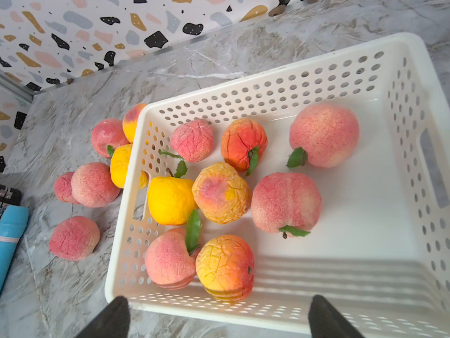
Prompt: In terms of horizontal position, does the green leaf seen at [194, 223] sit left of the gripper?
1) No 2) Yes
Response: 2)

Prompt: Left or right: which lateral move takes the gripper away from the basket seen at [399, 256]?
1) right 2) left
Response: 2)

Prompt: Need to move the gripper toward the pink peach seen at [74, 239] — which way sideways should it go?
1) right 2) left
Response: 2)

